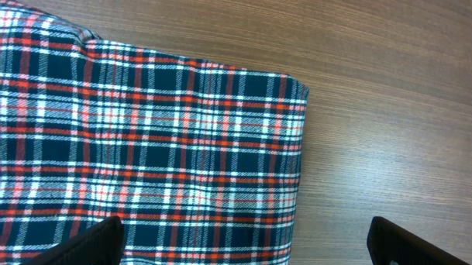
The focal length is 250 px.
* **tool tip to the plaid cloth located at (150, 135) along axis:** 14 centimetres.
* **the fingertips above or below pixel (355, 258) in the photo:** Above.
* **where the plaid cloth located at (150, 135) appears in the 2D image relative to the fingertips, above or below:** Above.
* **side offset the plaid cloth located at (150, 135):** Left: 9 centimetres.
